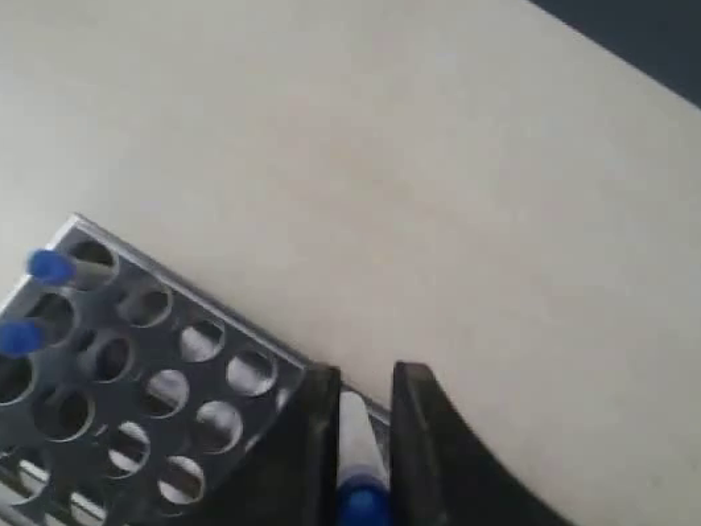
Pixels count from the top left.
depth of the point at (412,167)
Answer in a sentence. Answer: The point at (412,167) sits about 15.7 inches away.
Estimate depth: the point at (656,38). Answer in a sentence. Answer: The camera is 17.9 inches from the point at (656,38).
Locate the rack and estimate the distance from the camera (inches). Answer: (122,411), 10.2 inches
